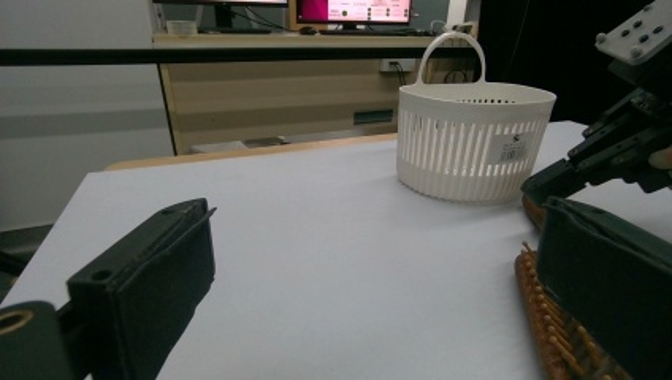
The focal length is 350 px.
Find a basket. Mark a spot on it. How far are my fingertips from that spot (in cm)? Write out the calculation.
Where the fingertips would meet: at (366, 212), depth ≈ 11.4 cm
Basket: at (473, 124), depth ≈ 30.7 cm
Forward = object depth - fingertip depth = 30.7 - 11.4 = 19.3 cm
Right of the fingertips ≈ 11.2 cm
Down from the fingertips ≈ -6.7 cm
Total distance = sqrt(forward^2 + right^2 + down^2) = sqrt(19.3^2 + 11.2^2 + (-6.7)^2) = 23.3 cm
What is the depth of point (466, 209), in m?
0.34
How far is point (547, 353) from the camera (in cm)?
17.1
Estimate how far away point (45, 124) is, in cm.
117.5
